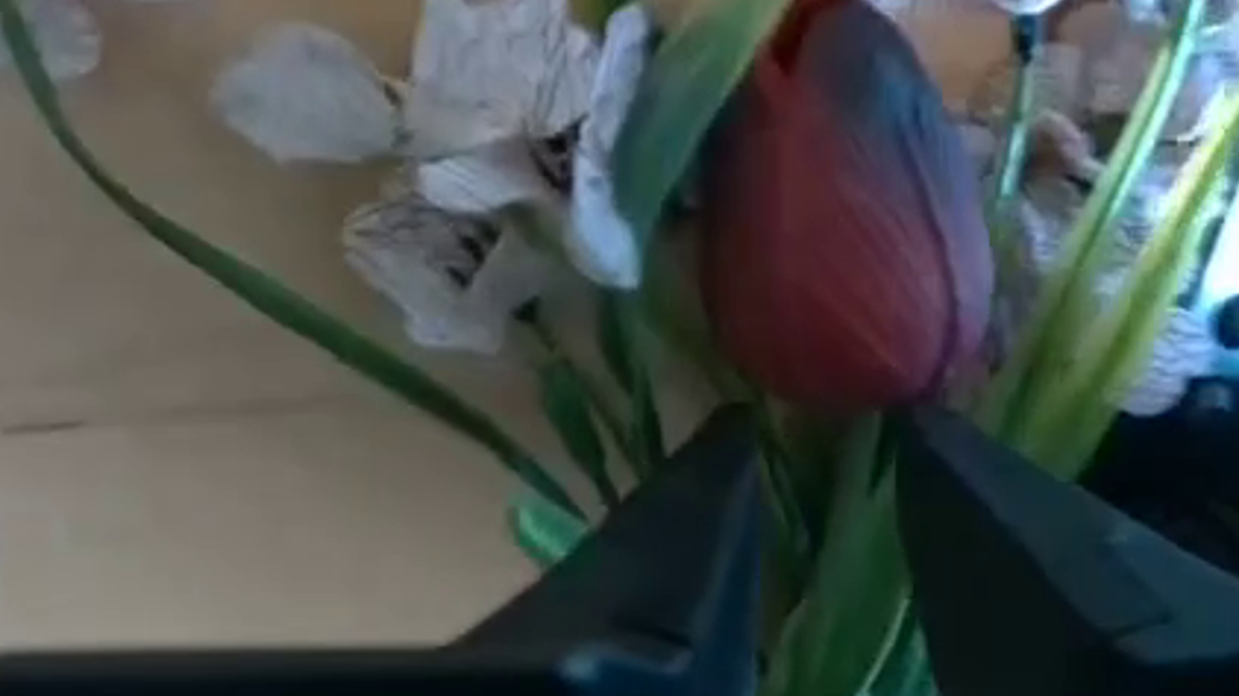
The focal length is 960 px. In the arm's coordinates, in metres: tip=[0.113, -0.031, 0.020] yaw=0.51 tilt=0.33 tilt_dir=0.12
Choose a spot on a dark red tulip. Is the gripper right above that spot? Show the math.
Dark red tulip: at (826, 195)
Spot straight below the gripper: (843, 437)
Error right in the image ≈ -0.001 m
Error up in the image ≈ 0.028 m
Image right, in the arm's axes = (cos(yaw), sin(yaw)) = (cos(0.51), sin(0.51)) = (0.873, 0.488)
Image up, in the arm's axes = (-sin(yaw), cos(yaw)) = (-0.488, 0.873)
Move = error right × image right + error up × image up = -0.001 × (0.873, 0.488) + 0.028 × (-0.488, 0.873) = (-0.015, 0.024) m
Goal = tip + move = (0.113, -0.031) + (-0.015, 0.024) = (0.098, -0.007) m
Distance to move = √((-0.015)² + 0.024²) = 0.028 m
Lined up (within 0.02 m)? 0.028 ≥ 0.02, so no
